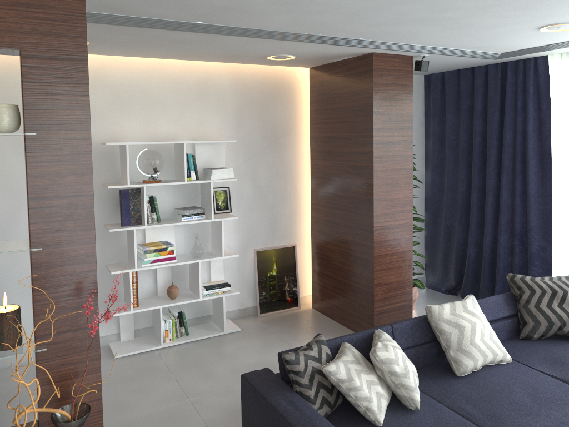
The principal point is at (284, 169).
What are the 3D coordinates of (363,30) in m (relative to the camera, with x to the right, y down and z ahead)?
(0.53, -0.94, 3.31)

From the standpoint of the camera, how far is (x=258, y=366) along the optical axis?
3.96 meters

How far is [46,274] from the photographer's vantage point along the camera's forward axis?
1.42m

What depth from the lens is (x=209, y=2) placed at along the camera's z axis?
2.57 meters

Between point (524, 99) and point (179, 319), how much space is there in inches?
154

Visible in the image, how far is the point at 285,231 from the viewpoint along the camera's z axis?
5.21 meters

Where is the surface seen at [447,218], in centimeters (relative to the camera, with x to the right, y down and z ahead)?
(188, 57, 565)

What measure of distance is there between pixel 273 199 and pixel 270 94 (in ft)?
3.55

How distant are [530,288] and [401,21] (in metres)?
2.24

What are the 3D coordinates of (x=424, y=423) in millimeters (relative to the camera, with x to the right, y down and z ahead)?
(741, 1347, 2601)

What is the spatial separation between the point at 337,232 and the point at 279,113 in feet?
4.46

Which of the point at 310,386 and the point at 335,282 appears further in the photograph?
the point at 335,282

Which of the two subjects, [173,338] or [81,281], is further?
[173,338]

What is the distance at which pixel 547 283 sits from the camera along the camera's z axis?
373 centimetres

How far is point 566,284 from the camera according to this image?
12.2 feet

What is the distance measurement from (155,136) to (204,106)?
0.55 m

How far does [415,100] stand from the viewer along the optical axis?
584cm

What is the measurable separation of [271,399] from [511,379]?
157 cm

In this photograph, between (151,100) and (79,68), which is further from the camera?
(151,100)

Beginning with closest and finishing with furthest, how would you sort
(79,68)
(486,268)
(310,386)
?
(79,68) → (310,386) → (486,268)

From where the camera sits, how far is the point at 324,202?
16.3 feet

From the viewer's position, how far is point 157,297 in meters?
4.51

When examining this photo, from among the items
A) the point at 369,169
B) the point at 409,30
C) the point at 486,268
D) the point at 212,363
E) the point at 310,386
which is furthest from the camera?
the point at 486,268
